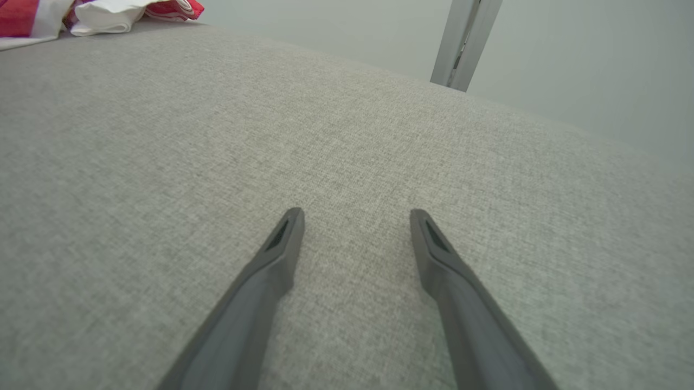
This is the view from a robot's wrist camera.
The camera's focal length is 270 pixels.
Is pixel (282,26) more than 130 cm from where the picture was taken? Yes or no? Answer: no
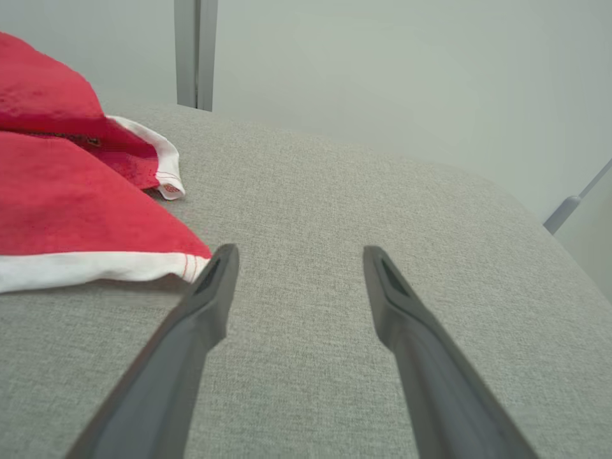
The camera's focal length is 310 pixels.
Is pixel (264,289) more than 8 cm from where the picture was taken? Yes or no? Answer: yes
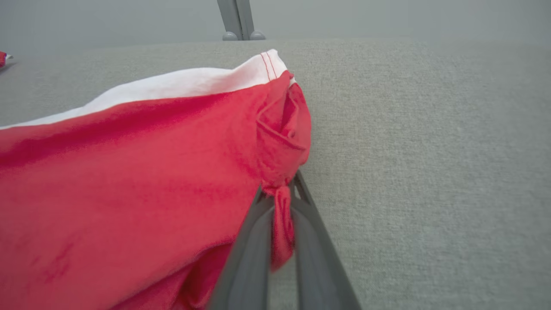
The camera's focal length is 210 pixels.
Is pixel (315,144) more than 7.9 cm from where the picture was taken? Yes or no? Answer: yes
